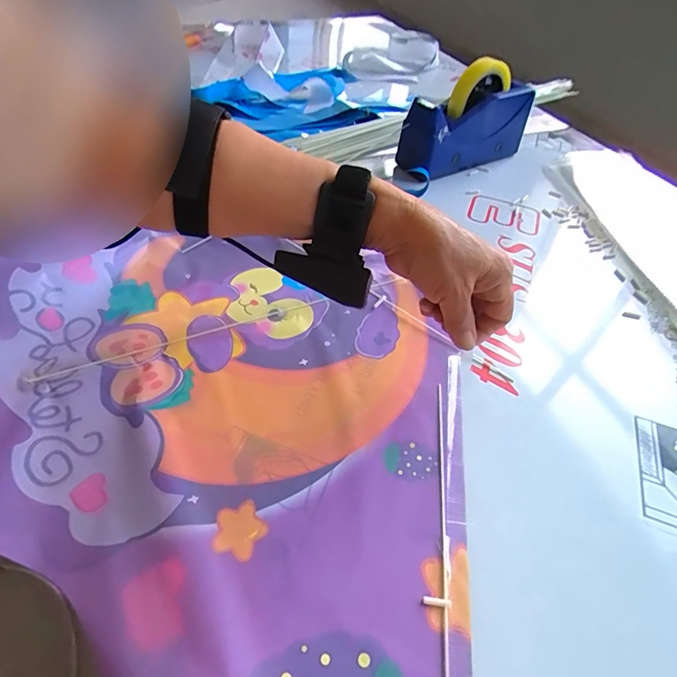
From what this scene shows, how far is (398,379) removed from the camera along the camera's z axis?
38.1 centimetres

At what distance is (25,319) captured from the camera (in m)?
0.382

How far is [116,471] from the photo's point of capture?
12.93 inches

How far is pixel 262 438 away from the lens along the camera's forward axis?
1.120 feet

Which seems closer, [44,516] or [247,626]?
[247,626]

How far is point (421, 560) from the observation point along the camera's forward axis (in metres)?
0.288

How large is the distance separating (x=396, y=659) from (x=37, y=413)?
0.319 m

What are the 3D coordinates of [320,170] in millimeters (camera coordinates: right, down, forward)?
(-12, -106, 272)

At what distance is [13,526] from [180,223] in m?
0.243

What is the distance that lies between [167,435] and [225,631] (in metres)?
0.145

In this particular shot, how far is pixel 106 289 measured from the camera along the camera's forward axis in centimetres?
43.4

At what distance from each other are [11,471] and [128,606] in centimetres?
14.2

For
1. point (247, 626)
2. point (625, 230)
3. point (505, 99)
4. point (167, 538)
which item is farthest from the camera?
point (625, 230)

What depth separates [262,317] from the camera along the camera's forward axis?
16.73 inches

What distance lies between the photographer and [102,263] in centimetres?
43.6

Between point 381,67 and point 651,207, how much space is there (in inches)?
24.83

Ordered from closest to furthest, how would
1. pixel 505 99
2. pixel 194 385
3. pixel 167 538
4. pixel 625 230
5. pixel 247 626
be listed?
pixel 247 626 → pixel 167 538 → pixel 194 385 → pixel 505 99 → pixel 625 230

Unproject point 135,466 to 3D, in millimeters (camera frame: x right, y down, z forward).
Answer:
(-155, 97, 328)

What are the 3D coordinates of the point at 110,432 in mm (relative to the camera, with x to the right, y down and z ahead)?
(-184, 76, 348)

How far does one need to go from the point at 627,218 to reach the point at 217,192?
868 millimetres

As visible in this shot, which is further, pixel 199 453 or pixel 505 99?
pixel 505 99

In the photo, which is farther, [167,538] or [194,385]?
[194,385]

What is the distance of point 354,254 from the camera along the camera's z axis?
29.7 cm
